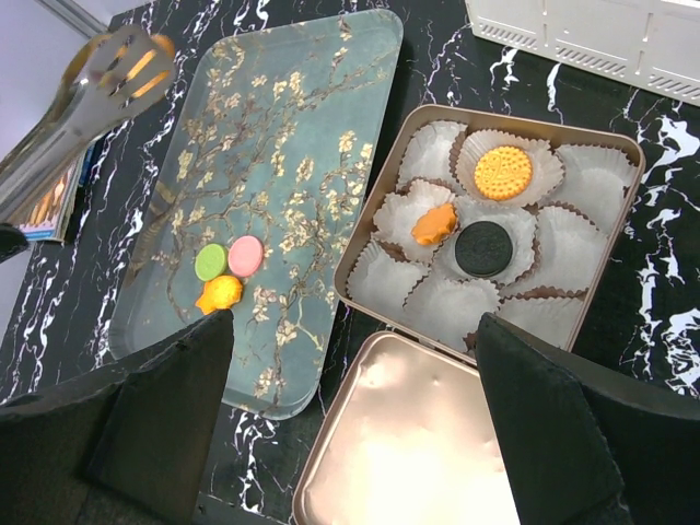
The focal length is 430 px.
**If this image were a map with north pointing up, which of the green disc @ (210, 263) or the orange cookie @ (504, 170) would lie further north?**
the orange cookie

**When the orange cookie is pulled away from the green disc @ (210, 263), which side of the orange cookie goes first, left or right?**
right

**If the wrist rolled 180 degrees so the camera is upside down, would the orange cookie show up to the right or left of the green disc @ (210, 263)?**
left

